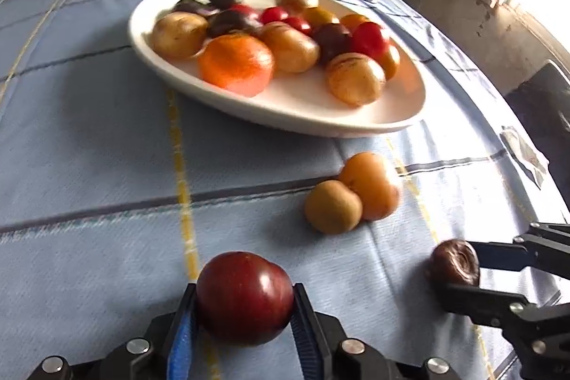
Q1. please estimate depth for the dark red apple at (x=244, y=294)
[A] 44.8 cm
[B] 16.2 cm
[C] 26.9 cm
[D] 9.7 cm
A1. D

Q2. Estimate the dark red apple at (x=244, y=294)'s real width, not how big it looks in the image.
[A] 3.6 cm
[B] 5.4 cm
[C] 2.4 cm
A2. A

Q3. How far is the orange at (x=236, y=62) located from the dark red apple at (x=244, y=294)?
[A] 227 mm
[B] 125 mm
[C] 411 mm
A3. B

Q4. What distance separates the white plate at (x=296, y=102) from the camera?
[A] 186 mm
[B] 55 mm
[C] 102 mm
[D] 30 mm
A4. A

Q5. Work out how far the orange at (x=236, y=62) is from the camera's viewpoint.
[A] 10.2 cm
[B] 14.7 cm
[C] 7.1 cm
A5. B

